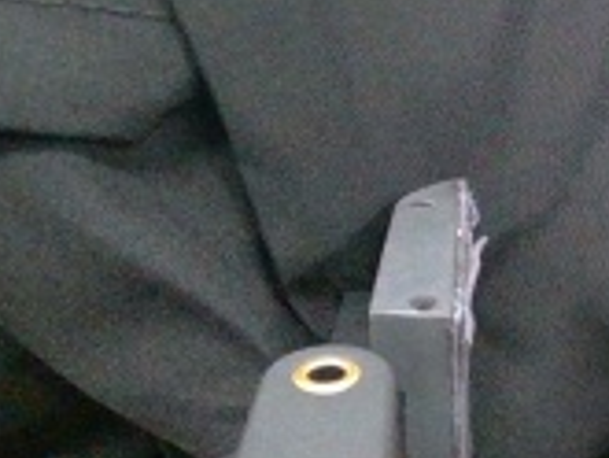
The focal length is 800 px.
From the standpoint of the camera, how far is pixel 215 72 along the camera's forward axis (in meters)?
0.119

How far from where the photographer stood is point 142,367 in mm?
112

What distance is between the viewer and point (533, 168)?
0.137 metres

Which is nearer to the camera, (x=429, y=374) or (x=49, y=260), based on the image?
(x=429, y=374)

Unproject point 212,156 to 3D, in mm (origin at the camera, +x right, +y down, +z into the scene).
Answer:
(-13, -11, 124)

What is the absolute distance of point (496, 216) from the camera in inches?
5.32

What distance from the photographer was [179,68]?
0.119 m

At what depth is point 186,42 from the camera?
0.391 feet

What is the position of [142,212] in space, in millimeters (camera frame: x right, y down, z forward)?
(-22, -2, 119)

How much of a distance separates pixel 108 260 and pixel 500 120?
66mm

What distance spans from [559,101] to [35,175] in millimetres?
85

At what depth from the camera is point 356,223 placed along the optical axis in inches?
4.55

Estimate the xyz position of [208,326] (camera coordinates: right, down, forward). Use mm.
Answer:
(-12, 13, 112)

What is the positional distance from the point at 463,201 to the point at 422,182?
0.052ft

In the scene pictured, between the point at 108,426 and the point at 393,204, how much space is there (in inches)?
1.92

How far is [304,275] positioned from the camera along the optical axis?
0.113 meters

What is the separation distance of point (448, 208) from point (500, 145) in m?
0.036

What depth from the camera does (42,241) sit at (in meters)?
0.115

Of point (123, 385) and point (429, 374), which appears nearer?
point (429, 374)
